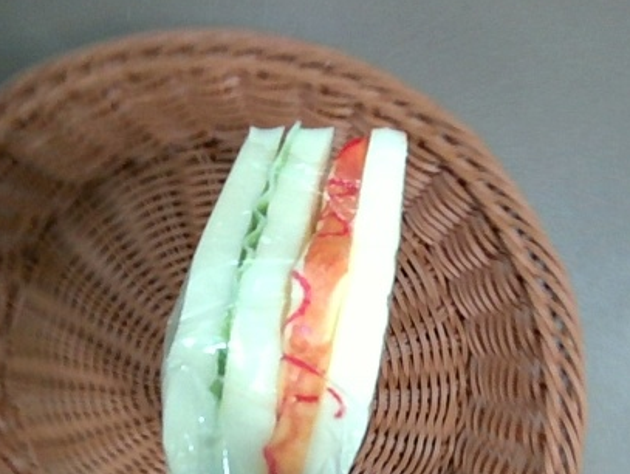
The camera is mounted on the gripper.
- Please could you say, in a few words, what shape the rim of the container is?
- Rounded, like a circle or oval
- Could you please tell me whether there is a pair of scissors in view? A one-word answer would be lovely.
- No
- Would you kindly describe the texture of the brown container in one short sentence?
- It has a woven, wicker-like texture.
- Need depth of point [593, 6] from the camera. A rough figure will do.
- Roughly 27 cm
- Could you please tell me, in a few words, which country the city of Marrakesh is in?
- It is in Morocco
